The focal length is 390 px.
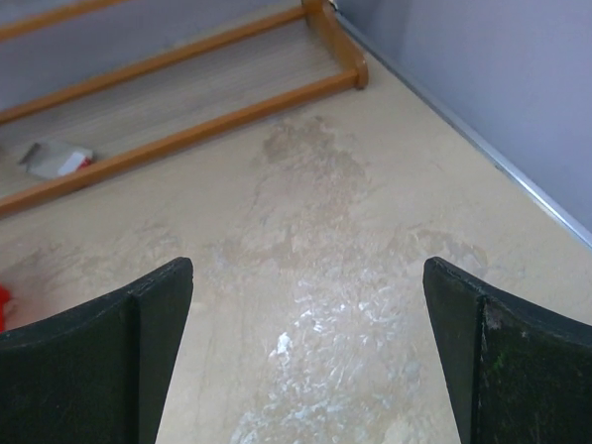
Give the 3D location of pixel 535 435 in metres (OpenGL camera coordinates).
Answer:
(0.048, -0.043, -0.075)

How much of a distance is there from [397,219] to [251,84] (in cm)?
26.8

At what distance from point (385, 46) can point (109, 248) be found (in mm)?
432

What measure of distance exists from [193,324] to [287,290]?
82mm

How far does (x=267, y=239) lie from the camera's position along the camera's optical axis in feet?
1.175

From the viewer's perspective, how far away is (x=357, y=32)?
55.5cm

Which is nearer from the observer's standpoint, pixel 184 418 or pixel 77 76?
pixel 184 418

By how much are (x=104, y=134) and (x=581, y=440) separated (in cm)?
52.6

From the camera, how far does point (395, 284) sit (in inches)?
12.31

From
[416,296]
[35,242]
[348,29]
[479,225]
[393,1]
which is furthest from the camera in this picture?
[348,29]

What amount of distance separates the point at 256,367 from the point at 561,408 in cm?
25.3

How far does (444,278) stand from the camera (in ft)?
0.411

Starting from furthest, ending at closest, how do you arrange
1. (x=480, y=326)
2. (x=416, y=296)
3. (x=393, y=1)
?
(x=393, y=1), (x=416, y=296), (x=480, y=326)

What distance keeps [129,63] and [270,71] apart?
0.691ft

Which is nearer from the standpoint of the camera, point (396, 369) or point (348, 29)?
point (396, 369)

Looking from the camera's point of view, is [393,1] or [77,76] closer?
[393,1]

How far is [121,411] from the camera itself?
9.5cm

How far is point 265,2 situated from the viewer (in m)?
0.555

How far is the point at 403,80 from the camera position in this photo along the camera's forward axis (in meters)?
0.472

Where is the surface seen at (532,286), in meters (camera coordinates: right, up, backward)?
(0.183, -0.050, -0.292)

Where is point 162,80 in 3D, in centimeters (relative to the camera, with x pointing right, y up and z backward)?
(-17.9, 18.9, -52.5)

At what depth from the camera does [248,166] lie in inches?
16.29

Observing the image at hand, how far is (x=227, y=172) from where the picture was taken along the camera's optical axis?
413 millimetres
